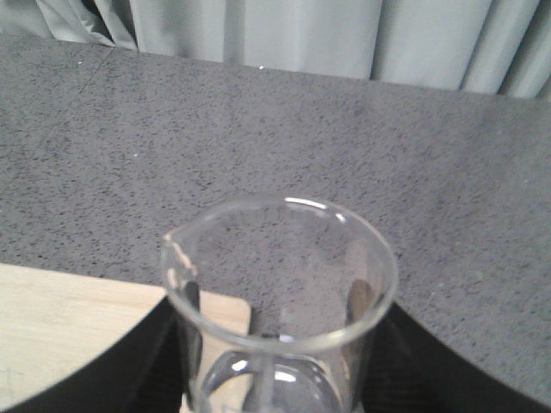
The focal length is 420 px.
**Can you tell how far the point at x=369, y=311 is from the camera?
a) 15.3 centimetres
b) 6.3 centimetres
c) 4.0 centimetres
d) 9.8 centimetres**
d

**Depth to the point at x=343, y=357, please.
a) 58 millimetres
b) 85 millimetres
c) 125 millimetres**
c

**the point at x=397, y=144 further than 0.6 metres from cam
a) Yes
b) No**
b

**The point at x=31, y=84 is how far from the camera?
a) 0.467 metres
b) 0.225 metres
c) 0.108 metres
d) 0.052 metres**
a

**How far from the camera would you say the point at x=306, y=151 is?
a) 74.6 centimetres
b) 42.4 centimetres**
b

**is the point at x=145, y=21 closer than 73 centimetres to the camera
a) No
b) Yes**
b

